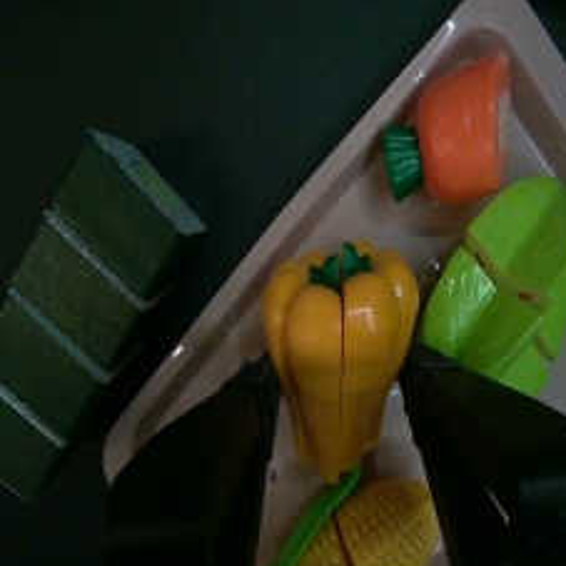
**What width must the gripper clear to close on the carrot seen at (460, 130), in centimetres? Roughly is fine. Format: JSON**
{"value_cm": 3}

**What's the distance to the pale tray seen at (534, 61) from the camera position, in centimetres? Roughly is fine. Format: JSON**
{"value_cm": 14}

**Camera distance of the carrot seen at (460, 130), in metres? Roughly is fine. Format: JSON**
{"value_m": 0.12}

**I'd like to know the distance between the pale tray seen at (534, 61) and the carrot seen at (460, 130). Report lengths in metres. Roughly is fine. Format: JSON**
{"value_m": 0.05}

